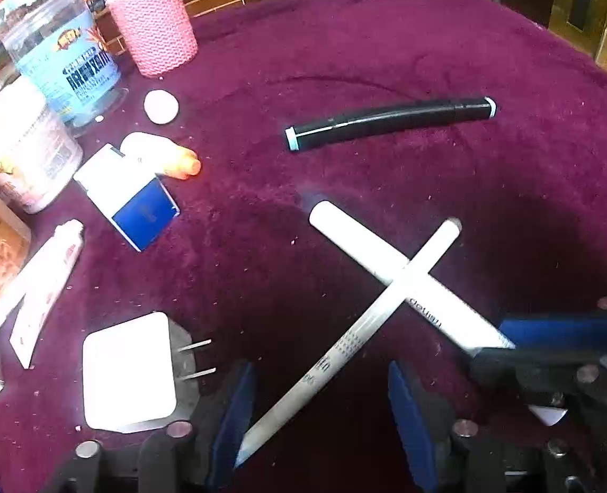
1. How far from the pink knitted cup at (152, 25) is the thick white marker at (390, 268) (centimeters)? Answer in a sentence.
distance from the thick white marker at (390, 268) to the pink knitted cup at (152, 25) is roughly 35.1 cm
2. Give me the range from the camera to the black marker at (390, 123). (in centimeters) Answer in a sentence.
The black marker at (390, 123) sits 18.9 cm from the camera.
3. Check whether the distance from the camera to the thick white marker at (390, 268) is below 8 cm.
nope
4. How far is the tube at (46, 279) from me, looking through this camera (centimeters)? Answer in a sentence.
The camera sees the tube at (46, 279) at a depth of 16.6 cm.
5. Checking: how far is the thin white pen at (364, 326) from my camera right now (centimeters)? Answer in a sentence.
The camera is separated from the thin white pen at (364, 326) by 11.8 cm.
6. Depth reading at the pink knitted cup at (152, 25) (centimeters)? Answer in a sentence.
The estimated depth of the pink knitted cup at (152, 25) from the camera is 26.7 cm.
